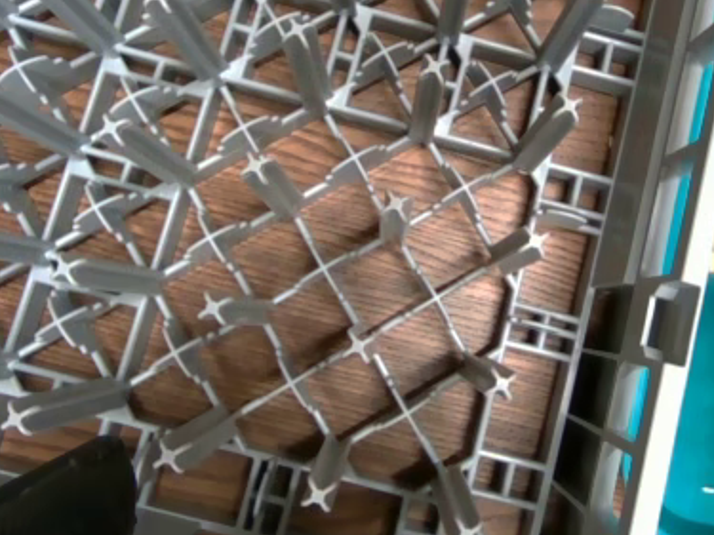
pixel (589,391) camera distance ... 0.280 m.
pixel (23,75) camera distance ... 0.297 m.
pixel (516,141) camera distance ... 0.294 m.
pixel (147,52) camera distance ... 0.310 m.
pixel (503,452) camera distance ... 0.288 m.
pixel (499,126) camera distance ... 0.301 m.
